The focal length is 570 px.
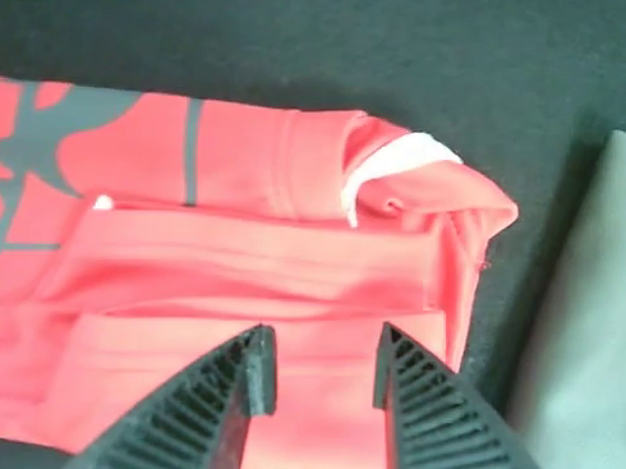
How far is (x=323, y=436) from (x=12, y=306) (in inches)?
4.18

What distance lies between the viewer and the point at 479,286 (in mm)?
205

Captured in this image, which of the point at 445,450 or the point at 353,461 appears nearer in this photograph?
the point at 445,450

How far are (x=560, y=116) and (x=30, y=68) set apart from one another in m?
0.179

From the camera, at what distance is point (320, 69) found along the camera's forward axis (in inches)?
7.75

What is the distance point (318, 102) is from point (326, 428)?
4.25 inches

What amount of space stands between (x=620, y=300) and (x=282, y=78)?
13.3cm

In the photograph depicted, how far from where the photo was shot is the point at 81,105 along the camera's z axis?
0.570 ft

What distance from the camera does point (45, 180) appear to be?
17.9 centimetres

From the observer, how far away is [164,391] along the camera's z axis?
0.103 metres

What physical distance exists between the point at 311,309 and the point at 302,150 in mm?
51

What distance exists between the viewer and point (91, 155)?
0.176m

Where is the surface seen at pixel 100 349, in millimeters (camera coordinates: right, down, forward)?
(-65, 35, 176)

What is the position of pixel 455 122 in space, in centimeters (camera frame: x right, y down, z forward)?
(4.9, -3.9, 20.2)

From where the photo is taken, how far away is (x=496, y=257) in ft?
0.672

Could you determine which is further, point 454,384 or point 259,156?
point 259,156

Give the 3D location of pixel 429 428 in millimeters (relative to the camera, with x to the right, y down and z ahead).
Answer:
(20, 33, 95)

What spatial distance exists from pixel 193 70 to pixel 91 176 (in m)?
0.049

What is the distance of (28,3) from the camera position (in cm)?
18.8

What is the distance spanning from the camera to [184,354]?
178 mm

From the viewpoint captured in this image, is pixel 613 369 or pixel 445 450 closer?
pixel 445 450
